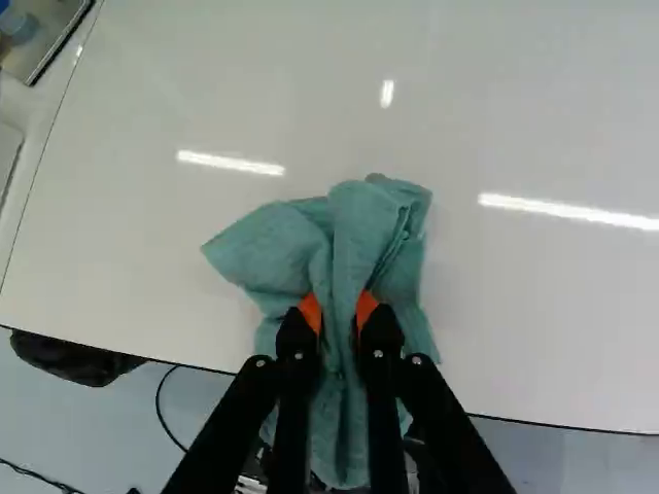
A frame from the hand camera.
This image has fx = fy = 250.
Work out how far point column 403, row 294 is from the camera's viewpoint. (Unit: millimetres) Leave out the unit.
165
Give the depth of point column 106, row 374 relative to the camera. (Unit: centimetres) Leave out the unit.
62
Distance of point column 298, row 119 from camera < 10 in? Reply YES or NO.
YES
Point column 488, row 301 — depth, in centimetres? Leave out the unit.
17
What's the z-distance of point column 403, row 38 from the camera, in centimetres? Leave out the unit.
22
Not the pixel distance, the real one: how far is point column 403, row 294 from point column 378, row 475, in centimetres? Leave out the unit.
10
